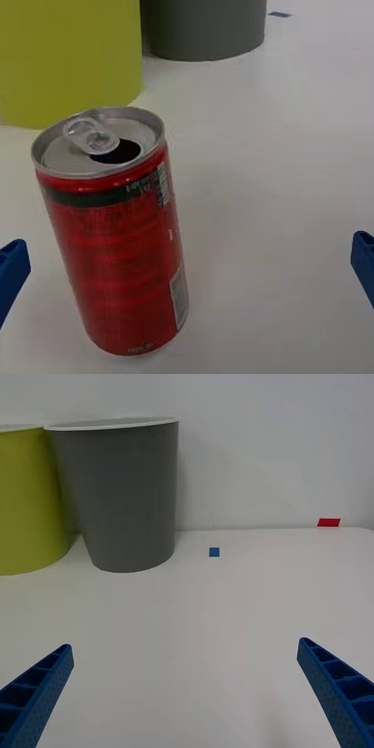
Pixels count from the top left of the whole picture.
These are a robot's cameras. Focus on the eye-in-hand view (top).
Judging by the image, how wide do you think the can seen at (117, 230) is? I need it in centimeters. Digits only.
=> 4.9
How long does the can seen at (117, 230) measure from end to end? I need it in centimeters. Digits only.
=> 11.0
